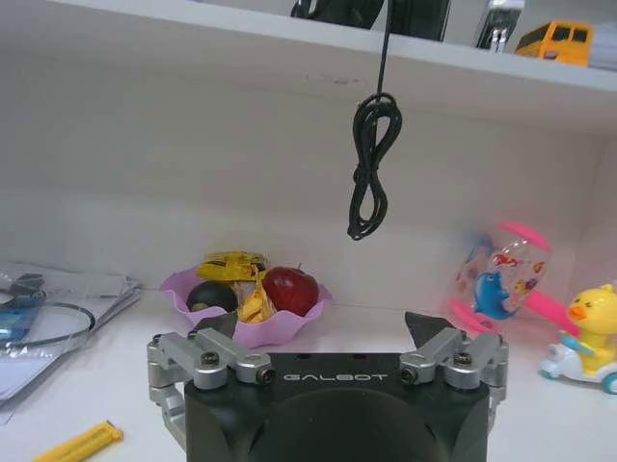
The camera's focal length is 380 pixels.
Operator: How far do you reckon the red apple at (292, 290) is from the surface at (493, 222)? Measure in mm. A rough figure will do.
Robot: Looks like 371mm.
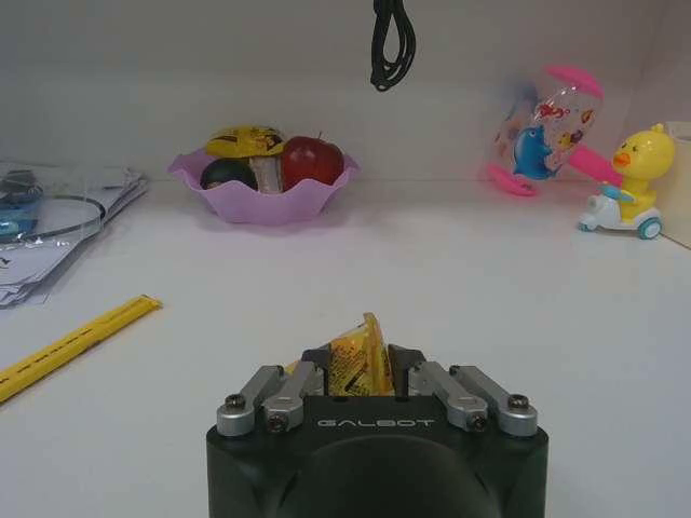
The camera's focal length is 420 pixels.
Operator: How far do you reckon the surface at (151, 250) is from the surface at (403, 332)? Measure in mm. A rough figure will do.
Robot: Looks like 254mm.
